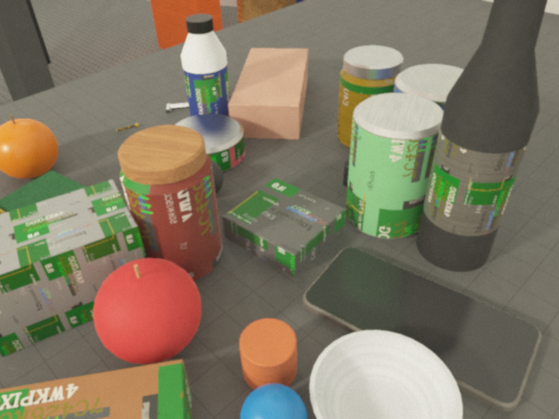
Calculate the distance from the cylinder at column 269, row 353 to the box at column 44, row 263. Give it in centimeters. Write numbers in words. Sixteen centimetres.
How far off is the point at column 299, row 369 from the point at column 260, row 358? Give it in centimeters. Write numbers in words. Four centimetres.
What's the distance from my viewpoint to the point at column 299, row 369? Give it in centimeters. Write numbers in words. Thirty-three centimetres.
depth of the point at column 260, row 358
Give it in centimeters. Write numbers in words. Thirty centimetres.
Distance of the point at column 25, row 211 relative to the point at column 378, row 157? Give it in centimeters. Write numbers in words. Twenty-eight centimetres.
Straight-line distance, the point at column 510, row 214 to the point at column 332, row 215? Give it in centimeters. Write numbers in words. Seventeen centimetres.
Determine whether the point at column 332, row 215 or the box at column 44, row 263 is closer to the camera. The box at column 44, row 263.
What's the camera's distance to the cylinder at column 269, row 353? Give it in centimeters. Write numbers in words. Thirty-one centimetres.
